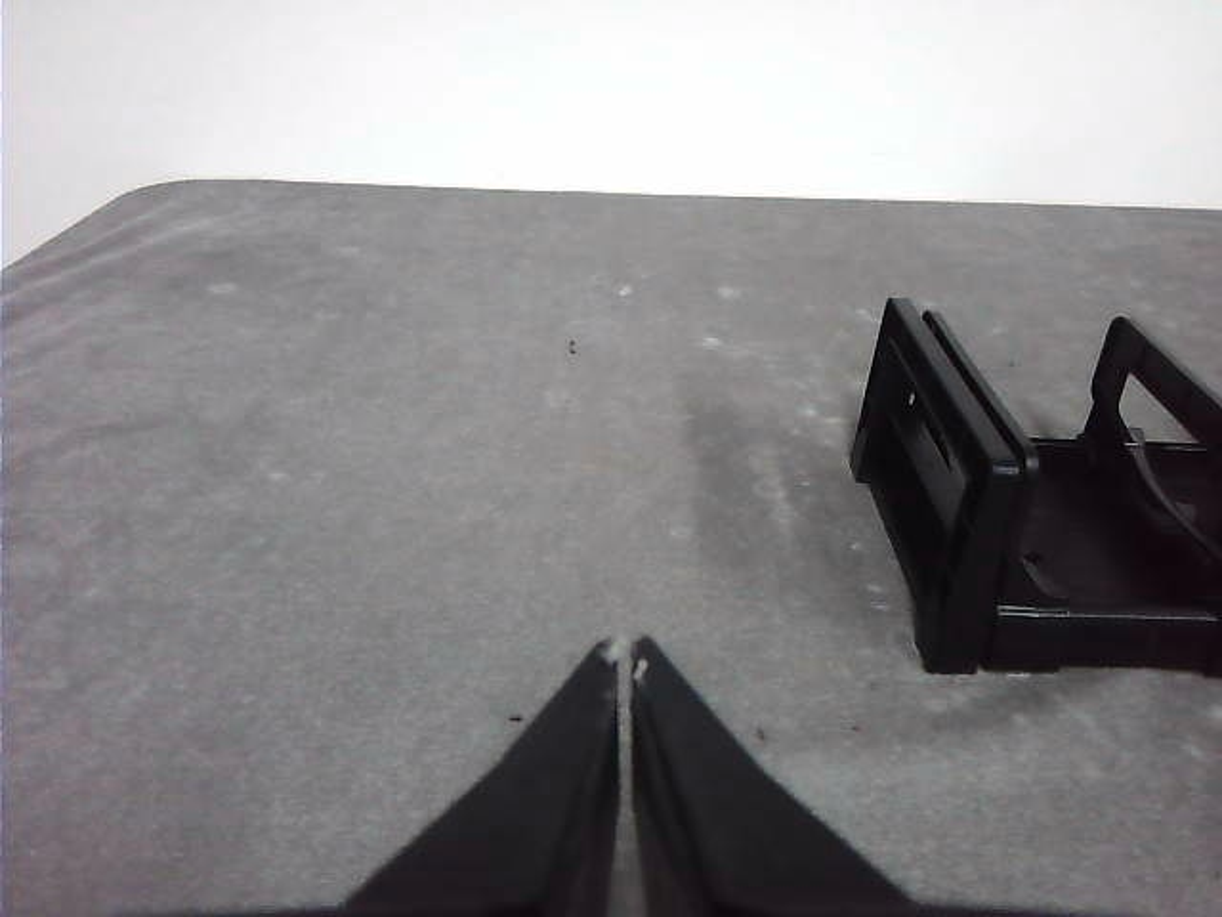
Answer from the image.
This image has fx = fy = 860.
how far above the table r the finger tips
About 115 millimeters.
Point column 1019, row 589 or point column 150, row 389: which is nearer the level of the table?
Point column 150, row 389.
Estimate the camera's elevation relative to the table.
About 208 millimeters.
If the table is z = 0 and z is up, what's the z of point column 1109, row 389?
About 49 millimeters.
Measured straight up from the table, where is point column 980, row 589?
About 34 millimeters.
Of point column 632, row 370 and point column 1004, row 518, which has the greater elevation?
Point column 1004, row 518.
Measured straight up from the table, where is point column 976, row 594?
About 32 millimeters.
